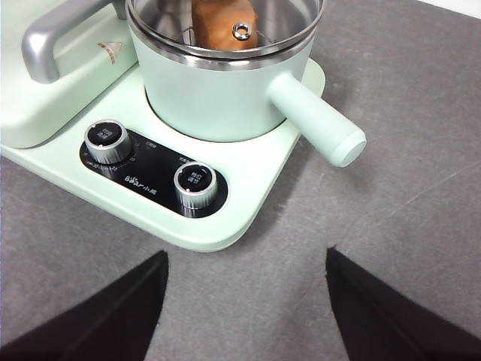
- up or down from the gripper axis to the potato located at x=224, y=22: up
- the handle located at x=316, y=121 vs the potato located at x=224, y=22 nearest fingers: handle
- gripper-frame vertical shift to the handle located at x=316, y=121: up: 2.2 cm
